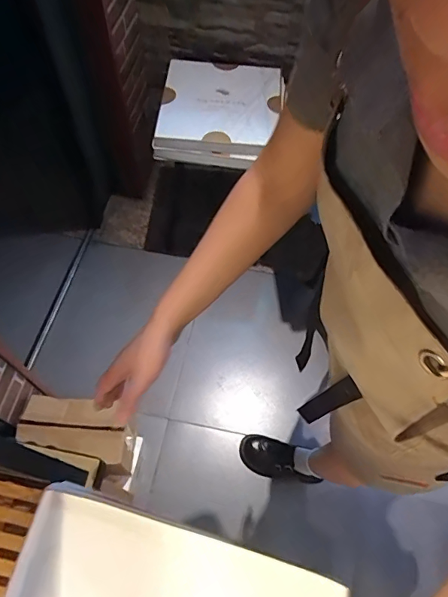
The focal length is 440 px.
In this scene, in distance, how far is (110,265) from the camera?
1.752 metres

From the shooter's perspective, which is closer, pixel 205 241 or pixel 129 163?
pixel 205 241

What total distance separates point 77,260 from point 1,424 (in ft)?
2.485

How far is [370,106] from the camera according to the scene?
238 millimetres

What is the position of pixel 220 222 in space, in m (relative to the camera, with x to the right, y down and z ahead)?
(-0.004, -0.083, 0.483)

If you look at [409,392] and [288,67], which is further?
[288,67]

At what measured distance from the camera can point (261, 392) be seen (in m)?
1.436

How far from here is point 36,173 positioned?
5.725ft

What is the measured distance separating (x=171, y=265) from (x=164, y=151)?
73.5cm

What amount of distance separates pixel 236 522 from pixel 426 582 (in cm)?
50.4

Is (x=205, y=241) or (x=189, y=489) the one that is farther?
(x=189, y=489)

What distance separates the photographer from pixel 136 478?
4.149 feet

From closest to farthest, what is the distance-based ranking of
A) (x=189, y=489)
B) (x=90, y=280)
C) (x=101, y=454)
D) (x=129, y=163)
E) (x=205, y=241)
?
1. (x=205, y=241)
2. (x=101, y=454)
3. (x=189, y=489)
4. (x=90, y=280)
5. (x=129, y=163)

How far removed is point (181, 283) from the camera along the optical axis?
49.8cm

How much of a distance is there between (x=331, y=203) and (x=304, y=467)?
3.574 feet

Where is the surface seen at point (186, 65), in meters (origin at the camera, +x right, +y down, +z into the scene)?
(-0.119, -0.742, 1.399)

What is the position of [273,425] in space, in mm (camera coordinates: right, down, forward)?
(158, 401, 1390)

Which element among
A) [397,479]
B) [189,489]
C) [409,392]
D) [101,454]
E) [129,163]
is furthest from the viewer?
[129,163]

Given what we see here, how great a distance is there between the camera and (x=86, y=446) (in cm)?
104.4

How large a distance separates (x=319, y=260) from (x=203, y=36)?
0.837m

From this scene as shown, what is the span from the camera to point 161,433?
134.0 cm

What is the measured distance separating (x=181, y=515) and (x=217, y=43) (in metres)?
1.430

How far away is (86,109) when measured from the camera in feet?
5.409
